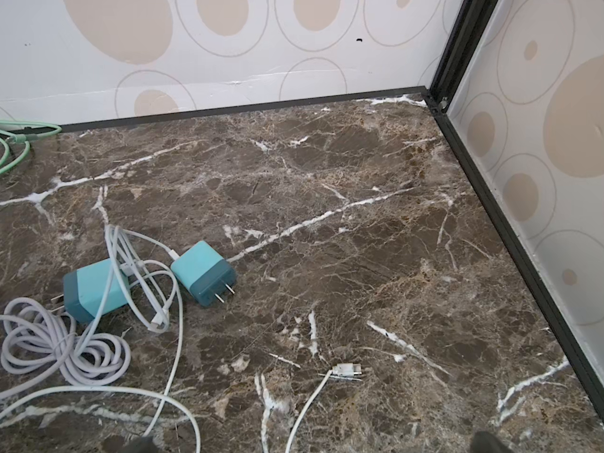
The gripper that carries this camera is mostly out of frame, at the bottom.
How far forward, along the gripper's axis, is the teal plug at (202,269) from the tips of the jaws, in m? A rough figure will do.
0.20 m

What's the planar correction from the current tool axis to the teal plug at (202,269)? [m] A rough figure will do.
left: 0.10 m, down: 0.04 m

